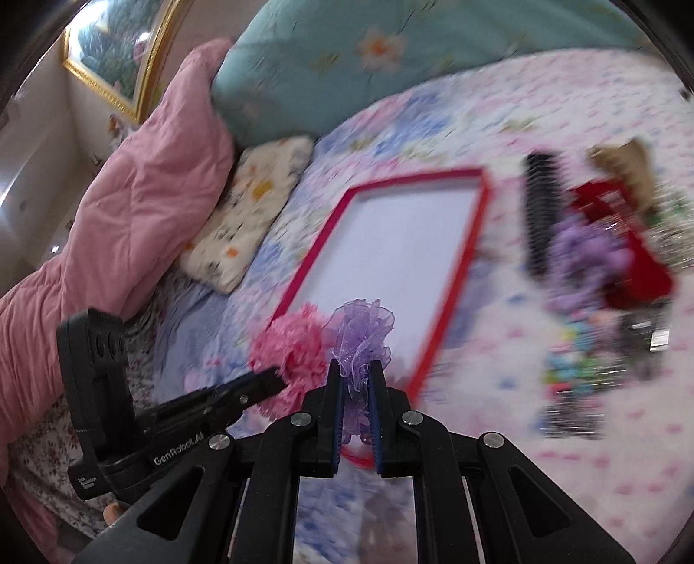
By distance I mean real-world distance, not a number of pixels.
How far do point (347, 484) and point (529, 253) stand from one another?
0.806 ft

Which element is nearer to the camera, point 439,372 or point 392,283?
point 439,372

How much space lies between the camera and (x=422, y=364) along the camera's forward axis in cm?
18.1

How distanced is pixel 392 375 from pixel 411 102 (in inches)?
17.75

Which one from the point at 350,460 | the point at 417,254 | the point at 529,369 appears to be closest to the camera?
the point at 529,369

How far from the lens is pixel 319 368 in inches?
6.91

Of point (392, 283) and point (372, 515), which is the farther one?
point (392, 283)

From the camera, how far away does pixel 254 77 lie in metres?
0.440

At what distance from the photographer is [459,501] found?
42mm

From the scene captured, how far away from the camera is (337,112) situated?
50.0 cm

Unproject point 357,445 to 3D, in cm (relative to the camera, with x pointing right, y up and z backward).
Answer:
(0.4, -11.9, -19.2)

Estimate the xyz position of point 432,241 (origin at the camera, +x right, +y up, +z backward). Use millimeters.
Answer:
(81, 56, -257)

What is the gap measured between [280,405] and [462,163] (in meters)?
0.323

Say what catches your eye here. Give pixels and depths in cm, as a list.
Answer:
- purple scrunchie (362, 334): 13.0 cm
- black comb (538, 213): 18.0 cm

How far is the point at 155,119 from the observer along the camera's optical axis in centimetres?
47.7

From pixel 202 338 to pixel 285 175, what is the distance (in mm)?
425

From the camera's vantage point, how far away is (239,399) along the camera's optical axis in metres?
0.148

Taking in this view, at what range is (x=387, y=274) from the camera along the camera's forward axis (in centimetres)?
27.7
